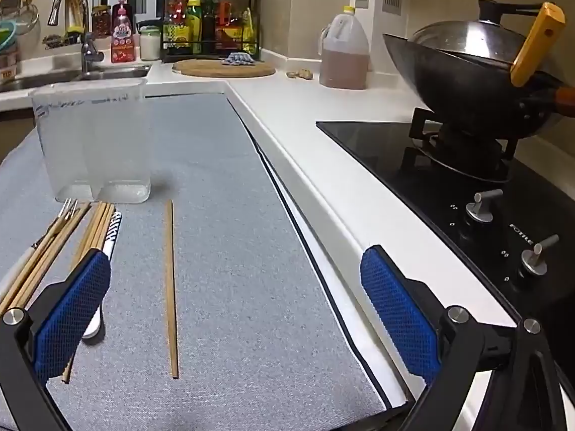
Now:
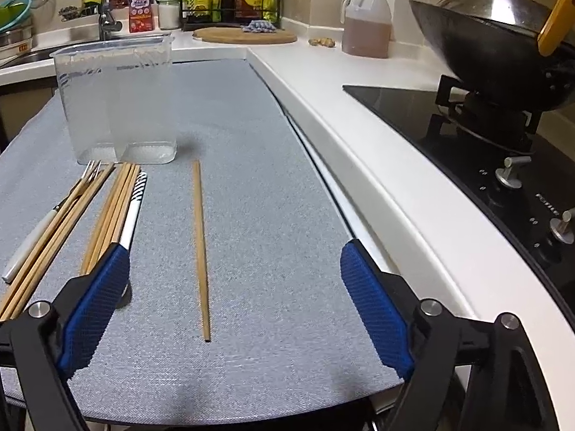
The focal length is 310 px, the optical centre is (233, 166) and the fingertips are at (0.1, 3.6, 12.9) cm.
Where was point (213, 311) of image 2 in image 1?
[181, 350]
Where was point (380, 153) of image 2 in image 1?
[349, 193]
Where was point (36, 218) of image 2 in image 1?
[16, 253]
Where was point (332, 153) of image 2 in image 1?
[301, 193]
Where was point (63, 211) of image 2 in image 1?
[40, 249]
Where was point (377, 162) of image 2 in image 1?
[345, 203]
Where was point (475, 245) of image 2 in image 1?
[440, 284]
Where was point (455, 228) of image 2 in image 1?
[420, 268]
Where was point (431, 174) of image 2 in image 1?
[400, 213]
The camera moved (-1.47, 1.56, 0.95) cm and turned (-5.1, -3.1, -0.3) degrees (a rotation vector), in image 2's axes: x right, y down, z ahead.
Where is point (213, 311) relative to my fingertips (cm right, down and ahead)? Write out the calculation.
In image 1: (181, 350)
Lens distortion: too large to triangulate
Estimated depth ≈ 20.9 cm
Right of the camera ≈ -1.5 cm
Down from the camera ≈ 10.7 cm
From the fingertips = (right, down, depth) − fingertips = (-1.5, 10.7, 20.9) − (0.1, 3.6, 12.9) = (-1.6, 7.1, 8.0) cm
Between the fingers? no
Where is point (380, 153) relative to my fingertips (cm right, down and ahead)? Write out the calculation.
In image 1: (349, 193)
Lens distortion: too large to triangulate
Estimated depth ≈ 30.2 cm
Right of the camera ≈ 15.5 cm
Down from the camera ≈ -1.4 cm
From the fingertips = (right, down, depth) − fingertips = (15.5, -1.4, 30.2) − (0.1, 3.6, 12.9) = (15.4, -5.0, 17.3) cm
Between the fingers? no
